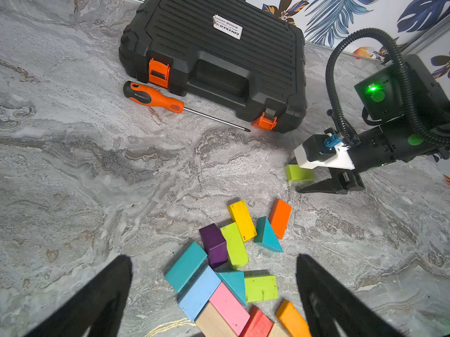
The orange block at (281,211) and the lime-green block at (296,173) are 3.4 in apart.
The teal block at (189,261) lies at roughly 10.9 in from the camera.
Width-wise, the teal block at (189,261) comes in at 1.2 in.
